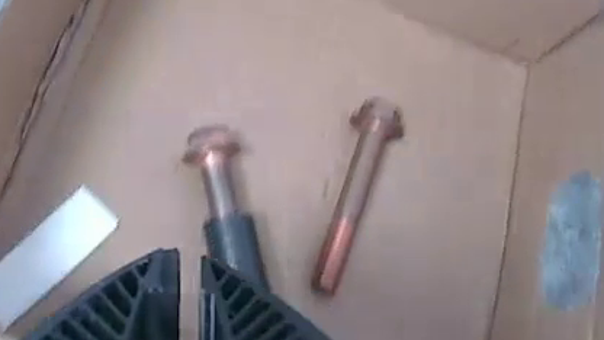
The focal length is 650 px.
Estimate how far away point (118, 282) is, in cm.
11.6
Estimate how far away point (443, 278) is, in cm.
24.3
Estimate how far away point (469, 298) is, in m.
0.243
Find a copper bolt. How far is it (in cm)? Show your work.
Pixel: (378, 118)
Opposite edges: (312, 276), (387, 101)
Span in pixels = sqrt((387 - 312)**2 + (276 - 101)**2) = 190 px
Real span ~ 7.0 cm
Depth = focal length * real span / span in pixels = 650 * 7.0 / 190 = 23.9 cm
